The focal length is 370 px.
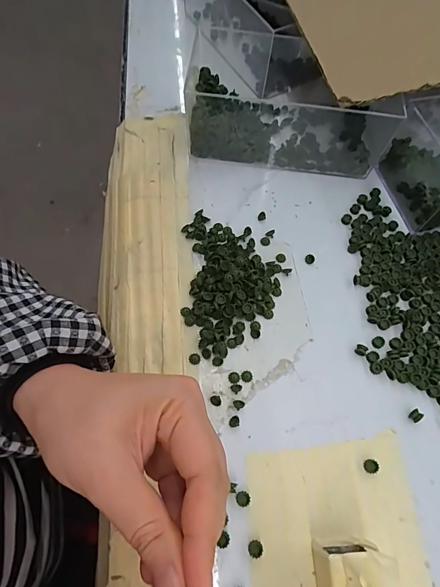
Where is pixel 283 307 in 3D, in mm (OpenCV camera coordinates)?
(51, 11, 292)

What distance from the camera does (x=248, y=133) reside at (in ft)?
1.139

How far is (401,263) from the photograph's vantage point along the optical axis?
1.007ft

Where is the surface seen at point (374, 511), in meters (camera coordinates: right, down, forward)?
(0.099, 0.140, 0.235)

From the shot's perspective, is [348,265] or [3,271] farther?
[348,265]

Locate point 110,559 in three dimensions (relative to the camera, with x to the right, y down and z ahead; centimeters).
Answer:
(-6.6, 15.9, 21.9)

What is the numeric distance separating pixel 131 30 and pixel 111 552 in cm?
50.7

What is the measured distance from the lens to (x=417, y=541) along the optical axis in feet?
0.755

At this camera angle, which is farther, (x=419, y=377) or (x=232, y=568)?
(x=419, y=377)

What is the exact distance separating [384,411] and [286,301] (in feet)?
0.350

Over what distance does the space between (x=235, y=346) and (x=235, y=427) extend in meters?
0.057

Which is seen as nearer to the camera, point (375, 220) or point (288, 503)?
point (288, 503)

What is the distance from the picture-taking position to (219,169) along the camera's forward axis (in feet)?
1.136

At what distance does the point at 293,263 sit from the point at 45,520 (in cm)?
30.7

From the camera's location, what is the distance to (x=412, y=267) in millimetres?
306

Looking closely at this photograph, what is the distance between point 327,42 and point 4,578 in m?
0.624

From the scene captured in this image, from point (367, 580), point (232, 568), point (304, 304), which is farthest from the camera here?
point (304, 304)

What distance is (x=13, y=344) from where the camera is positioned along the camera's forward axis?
0.183m

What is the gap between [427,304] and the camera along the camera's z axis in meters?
0.294

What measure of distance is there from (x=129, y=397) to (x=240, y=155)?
0.253 m

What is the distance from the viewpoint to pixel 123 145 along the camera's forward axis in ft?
1.165

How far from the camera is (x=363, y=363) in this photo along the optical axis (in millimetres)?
275

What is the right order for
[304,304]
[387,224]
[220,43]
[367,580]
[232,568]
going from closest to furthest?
1. [367,580]
2. [232,568]
3. [304,304]
4. [387,224]
5. [220,43]
